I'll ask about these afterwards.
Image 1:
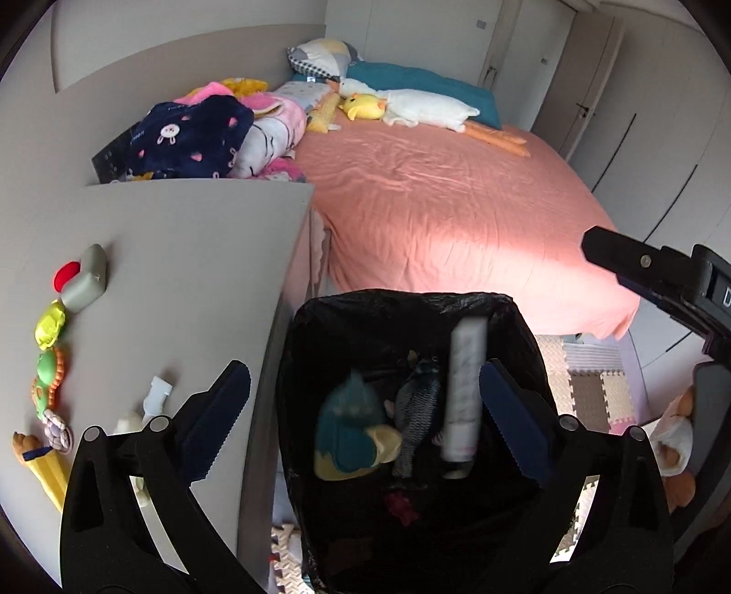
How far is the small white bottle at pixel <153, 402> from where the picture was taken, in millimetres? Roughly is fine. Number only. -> 152
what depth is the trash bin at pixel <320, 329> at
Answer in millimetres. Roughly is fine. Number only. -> 357
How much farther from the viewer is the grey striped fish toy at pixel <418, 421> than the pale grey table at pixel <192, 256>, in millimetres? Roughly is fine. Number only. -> 169
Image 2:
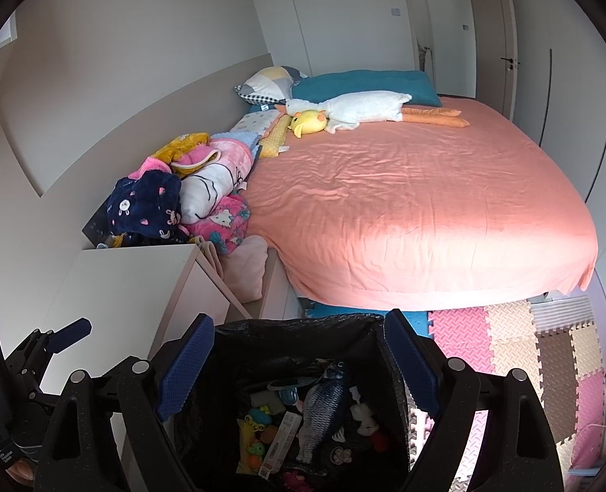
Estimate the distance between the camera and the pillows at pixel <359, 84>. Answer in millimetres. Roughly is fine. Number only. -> 1344
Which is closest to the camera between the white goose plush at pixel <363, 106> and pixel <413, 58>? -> white goose plush at pixel <363, 106>
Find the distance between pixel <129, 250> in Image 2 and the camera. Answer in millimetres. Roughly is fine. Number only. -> 431
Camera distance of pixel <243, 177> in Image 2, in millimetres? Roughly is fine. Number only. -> 945
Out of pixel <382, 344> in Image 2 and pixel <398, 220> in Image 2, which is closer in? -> pixel <382, 344> in Image 2
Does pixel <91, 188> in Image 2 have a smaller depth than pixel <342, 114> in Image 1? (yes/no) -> Yes.
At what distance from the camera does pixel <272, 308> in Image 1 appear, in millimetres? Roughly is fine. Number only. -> 228
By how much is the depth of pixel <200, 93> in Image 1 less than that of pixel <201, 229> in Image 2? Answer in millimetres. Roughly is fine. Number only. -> 264
